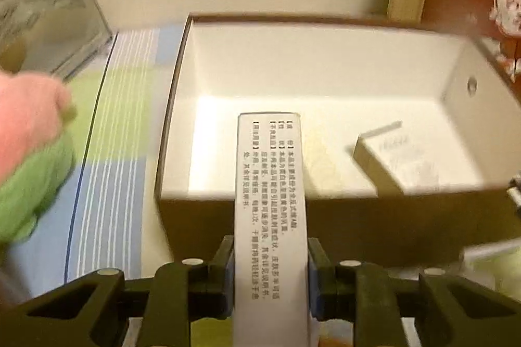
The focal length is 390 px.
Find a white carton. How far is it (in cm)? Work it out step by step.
Pixel: (271, 215)
Endpoints: (234, 233), (306, 231)
Apparent span = sqrt((306 - 234)^2 + (233 - 231)^2) = 72 px
Real span ≈ 2.5 cm
Depth = focal length * real span / apparent span = 390 * 2.5 / 72 = 13.5 cm
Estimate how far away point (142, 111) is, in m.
0.456
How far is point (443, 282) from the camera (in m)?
0.086
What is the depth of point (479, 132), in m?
0.418
